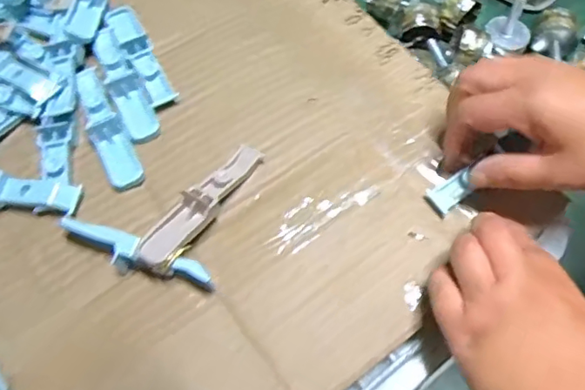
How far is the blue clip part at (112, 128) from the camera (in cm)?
36.2
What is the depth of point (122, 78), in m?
0.374
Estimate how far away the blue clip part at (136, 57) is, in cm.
39.5
